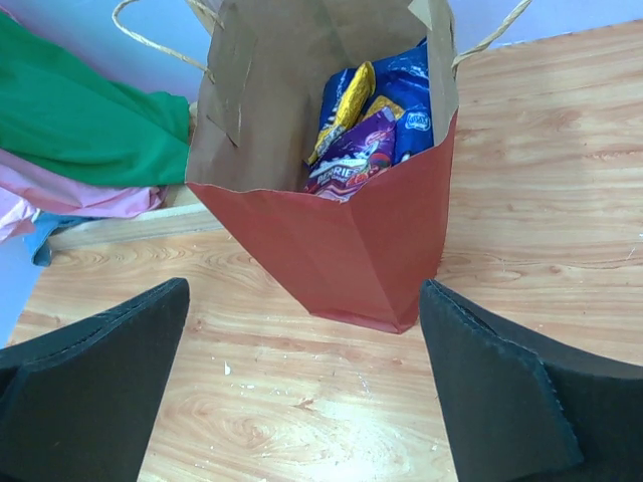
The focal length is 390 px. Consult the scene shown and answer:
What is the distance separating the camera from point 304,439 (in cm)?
40.9

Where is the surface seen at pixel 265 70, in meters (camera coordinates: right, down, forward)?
(-0.055, -0.173, 0.401)

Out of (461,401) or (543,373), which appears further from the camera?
(461,401)

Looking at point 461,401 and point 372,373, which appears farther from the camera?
point 372,373

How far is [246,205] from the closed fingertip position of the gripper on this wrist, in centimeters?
11.3

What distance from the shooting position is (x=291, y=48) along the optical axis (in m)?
0.439

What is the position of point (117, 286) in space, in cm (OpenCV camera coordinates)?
(-32.7, 7.8, 63.1)

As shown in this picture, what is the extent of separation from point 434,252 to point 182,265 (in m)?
0.402

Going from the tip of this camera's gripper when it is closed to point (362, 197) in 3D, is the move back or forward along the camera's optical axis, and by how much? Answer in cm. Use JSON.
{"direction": "forward", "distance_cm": 6.2}

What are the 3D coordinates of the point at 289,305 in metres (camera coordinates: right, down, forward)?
(-0.036, 0.084, 0.489)

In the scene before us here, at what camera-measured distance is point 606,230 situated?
1.261 ft

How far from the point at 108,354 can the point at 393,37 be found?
17.85 inches

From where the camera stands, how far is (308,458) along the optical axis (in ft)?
1.309

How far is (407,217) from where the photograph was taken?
0.248m

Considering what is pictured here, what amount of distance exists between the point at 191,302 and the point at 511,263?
415 millimetres

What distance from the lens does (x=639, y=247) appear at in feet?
1.204

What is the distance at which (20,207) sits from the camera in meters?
0.511

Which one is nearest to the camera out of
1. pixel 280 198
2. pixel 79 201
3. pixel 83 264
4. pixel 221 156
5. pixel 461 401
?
pixel 461 401

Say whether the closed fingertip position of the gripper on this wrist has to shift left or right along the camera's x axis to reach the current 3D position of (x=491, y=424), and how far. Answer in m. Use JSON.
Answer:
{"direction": "right", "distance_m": 0.046}

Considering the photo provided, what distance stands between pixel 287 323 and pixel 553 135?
0.385m

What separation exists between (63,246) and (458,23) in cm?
75.4

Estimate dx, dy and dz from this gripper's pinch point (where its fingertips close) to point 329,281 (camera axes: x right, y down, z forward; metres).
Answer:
(0.015, 0.018, 0.191)

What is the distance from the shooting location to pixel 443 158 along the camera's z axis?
8.84 inches

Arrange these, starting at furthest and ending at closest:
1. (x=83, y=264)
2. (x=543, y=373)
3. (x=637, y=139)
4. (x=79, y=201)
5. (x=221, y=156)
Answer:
(x=83, y=264), (x=79, y=201), (x=637, y=139), (x=221, y=156), (x=543, y=373)

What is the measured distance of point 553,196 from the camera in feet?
1.378

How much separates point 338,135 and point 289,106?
0.206 feet

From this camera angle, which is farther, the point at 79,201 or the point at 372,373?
the point at 79,201
